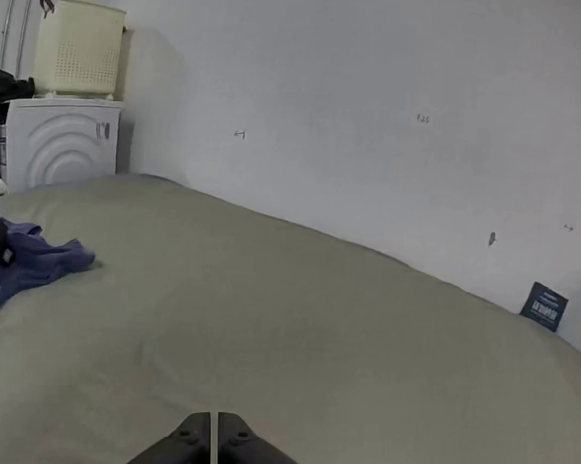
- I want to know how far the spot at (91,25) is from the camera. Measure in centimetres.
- Around 102.1 cm.
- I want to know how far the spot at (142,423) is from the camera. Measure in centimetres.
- Around 22.2 cm.
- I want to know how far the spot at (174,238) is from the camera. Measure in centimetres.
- Around 67.3 cm.
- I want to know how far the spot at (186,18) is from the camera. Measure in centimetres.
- Around 116.1 cm.
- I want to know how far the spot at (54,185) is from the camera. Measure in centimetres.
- Around 88.3 cm.
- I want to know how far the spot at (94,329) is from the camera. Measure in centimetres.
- Around 31.9 cm.
